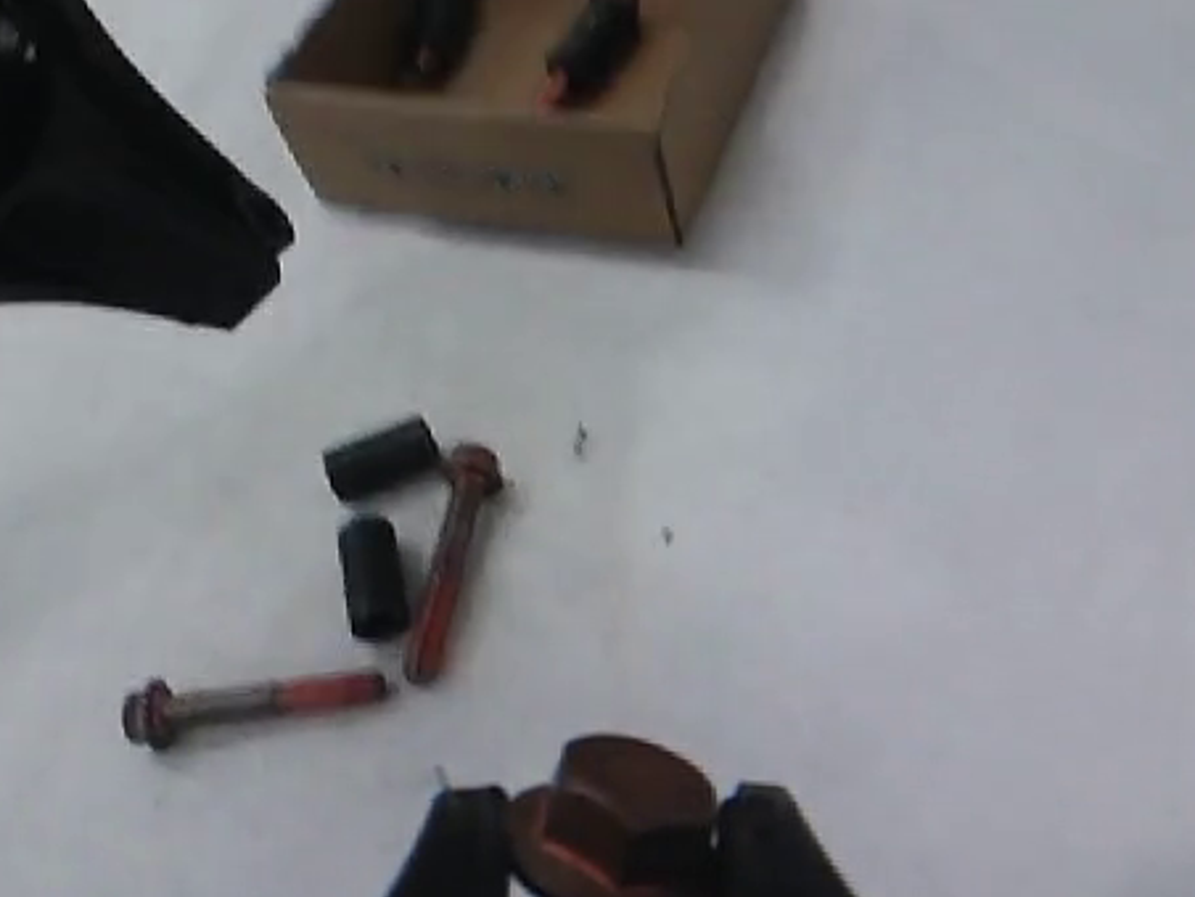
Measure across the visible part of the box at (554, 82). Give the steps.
Real size: about 17.1 cm
Endpoints: (268, 82), (754, 82)
Size in pixels = 754 - 268 = 486 px
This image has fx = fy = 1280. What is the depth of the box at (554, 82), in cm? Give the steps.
Depth = focal length * real size / size in pixels = 1280 * 17.1 / 486 = 45.0 cm
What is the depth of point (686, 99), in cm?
41.6
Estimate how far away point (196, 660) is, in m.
0.390
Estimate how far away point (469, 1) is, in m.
0.522
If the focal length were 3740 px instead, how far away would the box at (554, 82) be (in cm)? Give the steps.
Depth = focal length * real size / size in pixels = 3740 * 17.1 / 486 = 131.6 cm
